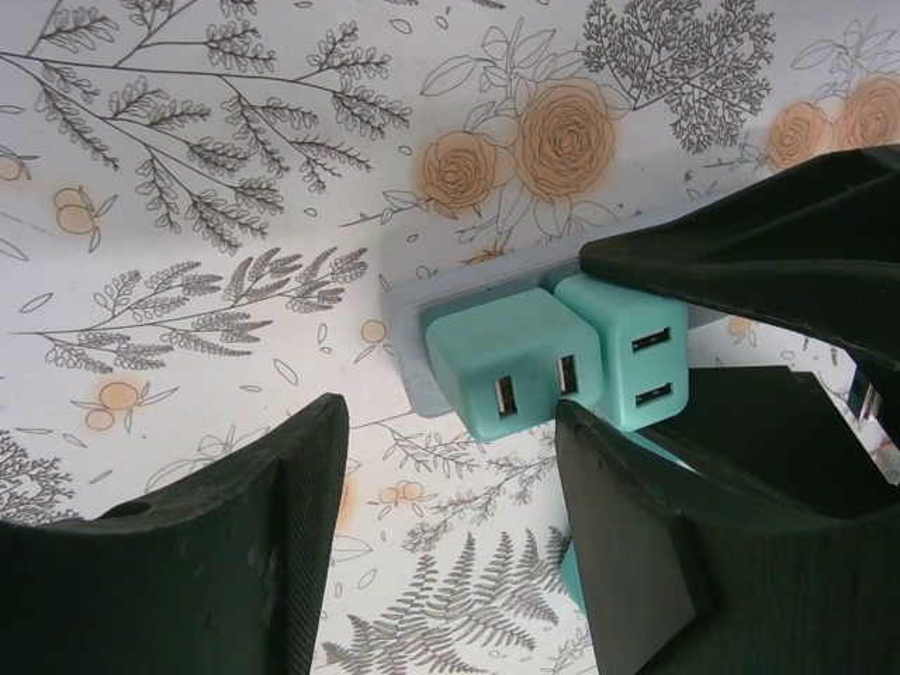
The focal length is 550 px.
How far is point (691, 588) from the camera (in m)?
0.062
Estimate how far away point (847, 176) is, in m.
0.148
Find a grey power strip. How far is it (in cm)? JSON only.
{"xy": [411, 305], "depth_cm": 18.7}
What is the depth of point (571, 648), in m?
0.316
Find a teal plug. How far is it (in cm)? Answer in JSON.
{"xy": [511, 355], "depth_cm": 14.5}
